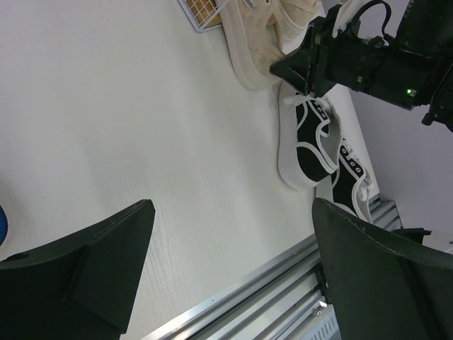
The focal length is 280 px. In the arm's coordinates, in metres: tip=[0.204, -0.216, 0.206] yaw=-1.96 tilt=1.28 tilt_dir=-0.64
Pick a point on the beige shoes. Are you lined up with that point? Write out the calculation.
Beige shoes: pixel (255, 42)
Going straight down, the gripper lands at: (119, 233)
Offset right in the picture ≈ 0.160 m
Offset up in the picture ≈ 0.308 m
Picture right, in the arm's axes = (cos(yaw), sin(yaw)) = (cos(-1.96), sin(-1.96)) = (-0.379, -0.925)
Picture up, in the arm's axes = (-sin(yaw), cos(yaw)) = (0.925, -0.379)
Move = offset right × picture right + offset up × picture up = 0.160 × (-0.379, -0.925) + 0.308 × (0.925, -0.379) = (0.224, -0.265) m
New position = tip + move = (0.204, -0.216) + (0.224, -0.265) = (0.428, -0.481) m
Length of the move = √(0.224² + (-0.265)²) = 0.347 m
Lined up (within 0.02 m)? 0.347 ≥ 0.02, so no
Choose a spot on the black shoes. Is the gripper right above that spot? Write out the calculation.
Black shoes: pixel (308, 142)
Going straight down, the gripper lands at: (119, 233)
Offset right in the picture ≈ 0.254 m
Offset up in the picture ≈ 0.153 m
Picture right, in the arm's axes = (cos(yaw), sin(yaw)) = (cos(-1.96), sin(-1.96)) = (-0.379, -0.925)
Picture up, in the arm's axes = (-sin(yaw), cos(yaw)) = (0.925, -0.379)
Move = offset right × picture right + offset up × picture up = 0.254 × (-0.379, -0.925) + 0.153 × (0.925, -0.379) = (0.045, -0.293) m
New position = tip + move = (0.204, -0.216) + (0.045, -0.293) = (0.249, -0.509) m
Length of the move = √(0.045² + (-0.293)²) = 0.296 m
Lined up (within 0.02 m)? 0.296 ≥ 0.02, so no
